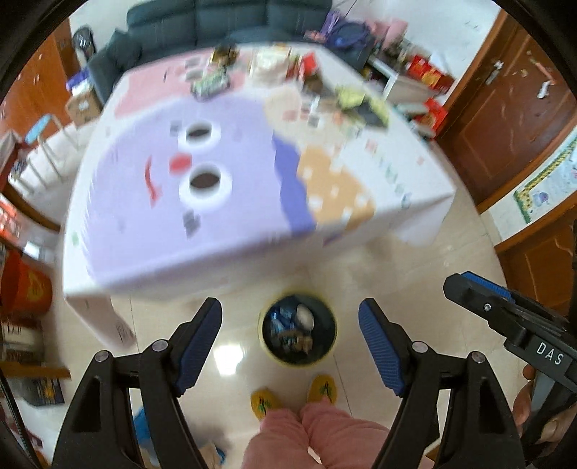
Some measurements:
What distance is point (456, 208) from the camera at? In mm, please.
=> 1241 millimetres
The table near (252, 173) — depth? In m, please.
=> 0.269 metres
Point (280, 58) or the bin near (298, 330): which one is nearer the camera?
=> point (280, 58)
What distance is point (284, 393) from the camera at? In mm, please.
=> 718 millimetres
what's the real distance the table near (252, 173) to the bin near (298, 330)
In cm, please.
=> 63.7 centimetres
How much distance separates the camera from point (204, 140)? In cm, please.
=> 28.5 centimetres
